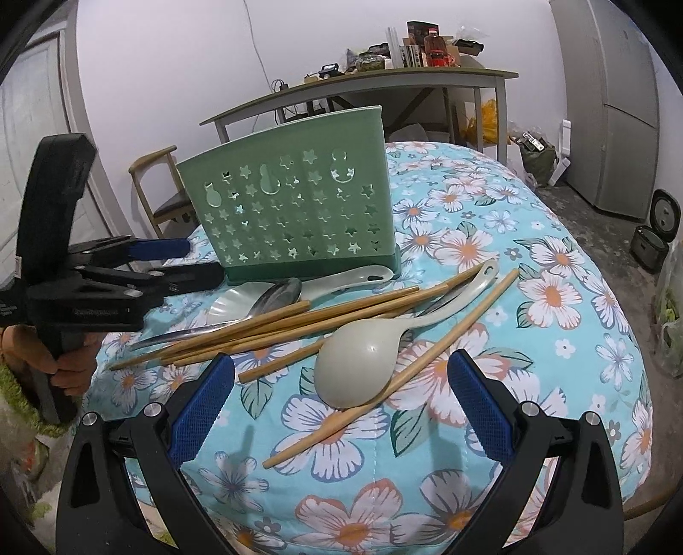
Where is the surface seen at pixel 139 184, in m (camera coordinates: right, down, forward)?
(-0.957, -0.471, 0.930)

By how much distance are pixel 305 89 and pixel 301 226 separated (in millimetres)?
790

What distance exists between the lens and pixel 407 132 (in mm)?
1166

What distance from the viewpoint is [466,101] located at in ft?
4.39

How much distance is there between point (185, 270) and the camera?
154mm

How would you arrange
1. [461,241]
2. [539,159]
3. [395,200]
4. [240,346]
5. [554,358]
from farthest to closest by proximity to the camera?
[539,159], [395,200], [461,241], [240,346], [554,358]

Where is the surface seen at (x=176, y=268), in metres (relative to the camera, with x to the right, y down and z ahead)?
(-0.107, -0.009, 0.150)

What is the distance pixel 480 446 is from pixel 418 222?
0.770 ft

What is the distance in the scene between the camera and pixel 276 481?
111 mm

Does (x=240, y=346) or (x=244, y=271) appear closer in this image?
(x=240, y=346)

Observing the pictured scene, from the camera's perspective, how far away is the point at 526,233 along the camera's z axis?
228 millimetres

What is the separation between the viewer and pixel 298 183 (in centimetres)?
19.0

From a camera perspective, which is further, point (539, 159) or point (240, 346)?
point (539, 159)

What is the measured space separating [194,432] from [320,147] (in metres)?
0.18

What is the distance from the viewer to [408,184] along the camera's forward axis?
364 mm

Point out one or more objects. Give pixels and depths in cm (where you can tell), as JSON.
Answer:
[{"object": "long table", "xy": [384, 81], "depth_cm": 63.6}, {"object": "floral tablecloth", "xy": [555, 299], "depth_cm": 15.9}, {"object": "wooden chair", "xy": [173, 204], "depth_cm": 103.2}, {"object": "grey cabinet", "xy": [610, 106]}, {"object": "green perforated utensil holder", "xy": [295, 200], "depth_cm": 20.0}, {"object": "pale flat scoop", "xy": [341, 280], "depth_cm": 21.8}]

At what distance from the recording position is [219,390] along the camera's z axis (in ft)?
0.30

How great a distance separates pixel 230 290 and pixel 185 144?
1555mm
